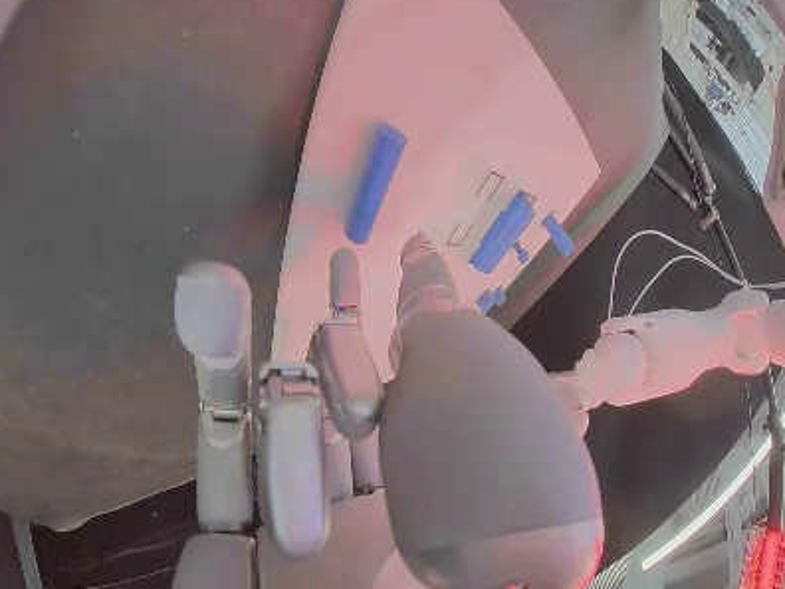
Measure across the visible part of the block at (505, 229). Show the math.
Real span ~ 6.6 cm
Edge pixels: (476, 268), (530, 198)
Apparent span = sqrt((530 - 476)**2 + (268 - 198)**2) = 88 px
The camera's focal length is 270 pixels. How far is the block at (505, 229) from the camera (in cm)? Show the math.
Distance from the camera = focal length * real span / apparent span = 270 * 6.6 / 88 = 20.2 cm
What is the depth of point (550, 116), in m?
0.152
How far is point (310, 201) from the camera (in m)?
0.118
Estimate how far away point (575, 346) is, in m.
0.720
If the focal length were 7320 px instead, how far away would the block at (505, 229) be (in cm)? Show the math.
Distance from the camera = focal length * real span / apparent span = 7320 * 6.6 / 88 = 549.0 cm
